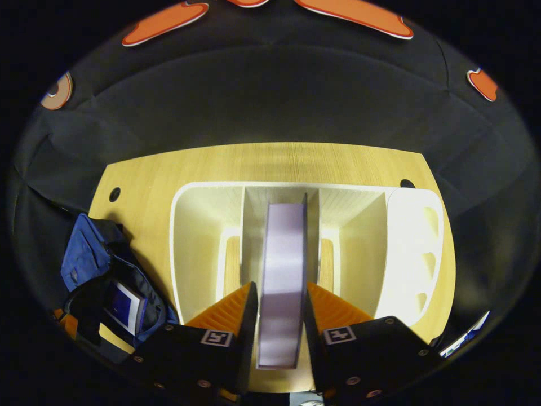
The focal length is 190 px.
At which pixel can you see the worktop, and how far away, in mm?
[146,169], 423 mm

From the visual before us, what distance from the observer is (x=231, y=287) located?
0.958 feet

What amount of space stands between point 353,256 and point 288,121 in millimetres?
296

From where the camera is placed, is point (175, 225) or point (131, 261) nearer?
point (175, 225)

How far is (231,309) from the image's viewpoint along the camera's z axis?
9.8 cm

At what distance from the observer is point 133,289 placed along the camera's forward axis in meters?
0.267

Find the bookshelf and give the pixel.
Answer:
(407, 248)

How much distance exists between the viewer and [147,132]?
12.17 inches

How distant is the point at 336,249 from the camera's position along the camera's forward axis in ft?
1.035

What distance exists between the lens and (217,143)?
1.332 feet

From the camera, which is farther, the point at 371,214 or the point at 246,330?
the point at 371,214

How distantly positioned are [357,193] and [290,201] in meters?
0.079

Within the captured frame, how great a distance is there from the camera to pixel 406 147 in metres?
0.362

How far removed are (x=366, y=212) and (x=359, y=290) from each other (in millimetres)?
127

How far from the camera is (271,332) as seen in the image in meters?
0.106

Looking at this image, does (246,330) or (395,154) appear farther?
(395,154)

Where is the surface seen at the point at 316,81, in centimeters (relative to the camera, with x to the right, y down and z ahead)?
(6.7, -20.5, 20.2)

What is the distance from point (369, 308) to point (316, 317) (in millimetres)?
142

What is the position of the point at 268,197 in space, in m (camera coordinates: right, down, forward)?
(-0.002, -0.007, 0.200)
